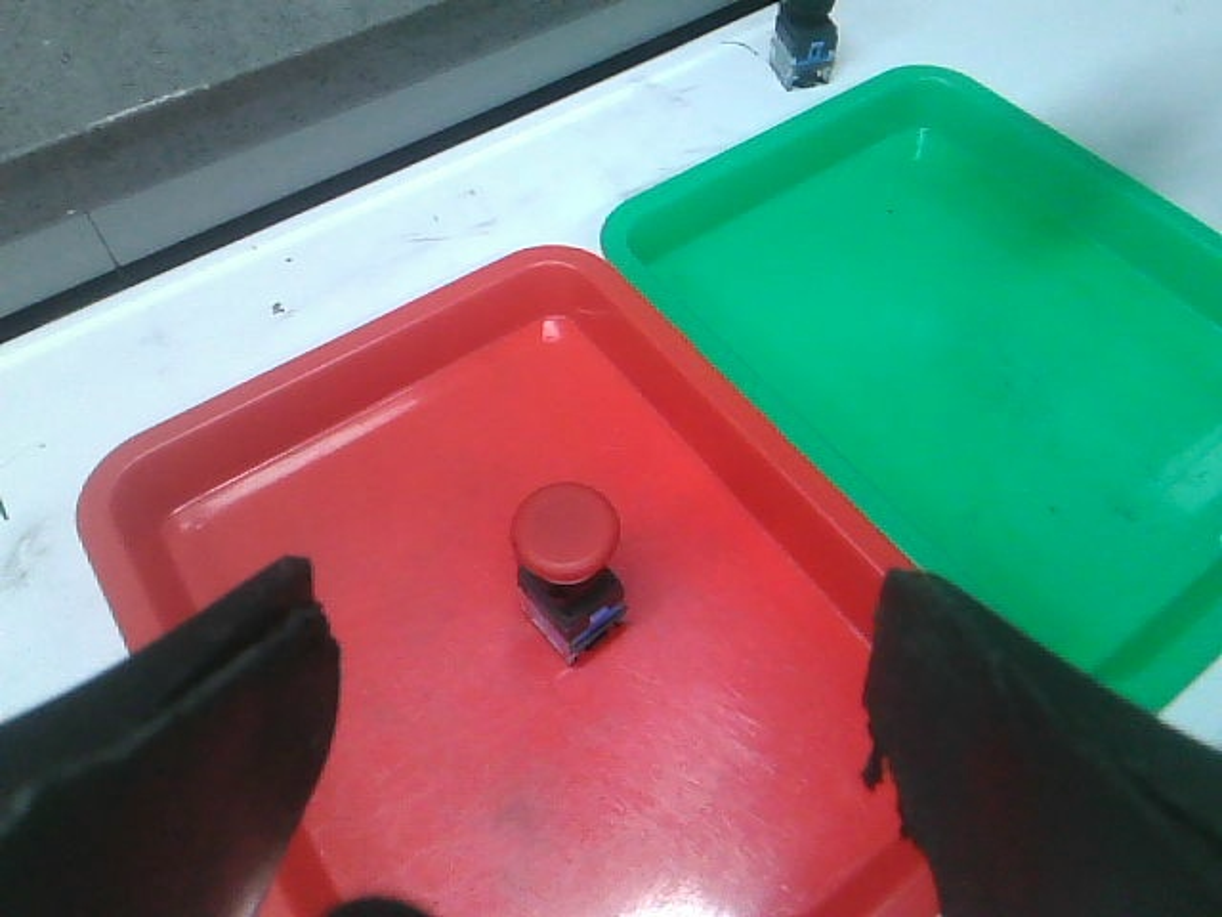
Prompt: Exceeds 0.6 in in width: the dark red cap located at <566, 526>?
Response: yes

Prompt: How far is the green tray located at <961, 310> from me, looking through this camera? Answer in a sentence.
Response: The distance from the camera to the green tray located at <961, 310> comes out to 19.0 in.

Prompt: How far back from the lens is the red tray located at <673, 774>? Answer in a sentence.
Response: The red tray located at <673, 774> appears at a camera distance of 13.7 in.

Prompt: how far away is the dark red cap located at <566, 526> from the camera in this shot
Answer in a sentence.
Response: The dark red cap located at <566, 526> has a depth from the camera of 12.6 in.

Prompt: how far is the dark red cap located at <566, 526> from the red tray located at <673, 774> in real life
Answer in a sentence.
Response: A straight line from the red tray located at <673, 774> to the dark red cap located at <566, 526> would be 4.2 in long.

